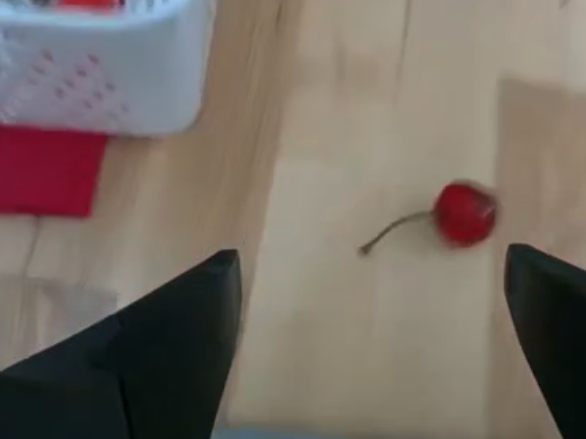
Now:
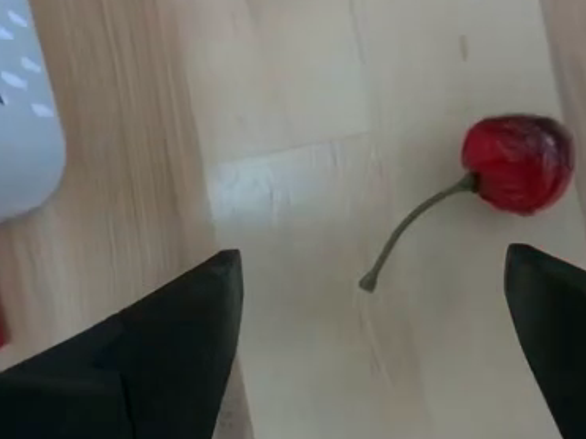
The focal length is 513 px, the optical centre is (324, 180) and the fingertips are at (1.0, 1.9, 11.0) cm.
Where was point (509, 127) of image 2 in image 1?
[468, 192]
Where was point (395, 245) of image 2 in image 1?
[386, 234]
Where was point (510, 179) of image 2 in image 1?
[462, 220]
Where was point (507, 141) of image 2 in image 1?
[467, 197]
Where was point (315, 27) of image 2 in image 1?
[370, 106]
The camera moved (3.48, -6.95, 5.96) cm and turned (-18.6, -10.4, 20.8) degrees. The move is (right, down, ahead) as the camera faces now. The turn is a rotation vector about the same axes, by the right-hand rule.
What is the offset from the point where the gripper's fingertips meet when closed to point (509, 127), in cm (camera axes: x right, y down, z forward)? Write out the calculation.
Match in image 1: (468, 192)
Lens distortion: small
With the camera's turn undone = (468, 192) rotated by (18.6, 10.4, -20.8) degrees = (549, -61)
Parallax in y = -61 − 127 = -188 px
Pixels from centre = -61 − 180 = -241 px
Depth = (focal length × move down − pixels from centre × move ahead) ÷ parallax = (513 × (-6.95) − (-241) × 5.96) ÷ (-188) = (-3565.35 − (-1436.36)) ÷ (-188) = -2128.99 ÷ (-188) = 11.3 cm
Right of the camera = (x − centre x) × depth ÷ focal length = (509 − 324) × 11.3 ÷ 513 = 4.1 cm
Down from the camera = (y − centre y) × depth ÷ focal length = (127 − 180) × 11.3 ÷ 513 = -1.2 cm
Offset = (right, down, depth) − fingertips = (4.1, -1.2, 11.3) − (1.0, 1.9, 11.0) = (3.1, -3.1, 0.3) cm
Is that point where the fingertips would close? no
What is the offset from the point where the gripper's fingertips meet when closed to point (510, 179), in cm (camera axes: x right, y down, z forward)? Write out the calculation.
Match in image 1: (462, 220)
Lens distortion: small
With the camera's turn undone = (462, 220) rotated by (18.6, 10.4, -20.8) degrees = (550, -27)
Parallax in y = -27 − 179 = -206 px
Pixels from centre = -27 − 180 = -207 px
Depth = (focal length × move down − pixels from centre × move ahead) ÷ parallax = (513 × (-6.95) − (-207) × 5.96) ÷ (-206) = (-3565.35 − (-1233.72)) ÷ (-206) = -2331.63 ÷ (-206) = 11.3 cm
Right of the camera = (x − centre x) × depth ÷ focal length = (510 − 324) × 11.3 ÷ 513 = 4.1 cm
Down from the camera = (y − centre y) × depth ÷ focal length = (179 − 180) × 11.3 ÷ 513 = 0.0 cm
Offset = (right, down, depth) − fingertips = (4.1, 0.0, 11.3) − (1.0, 1.9, 11.0) = (3.1, -1.9, 0.3) cm
Is that point where the fingertips would close? maybe
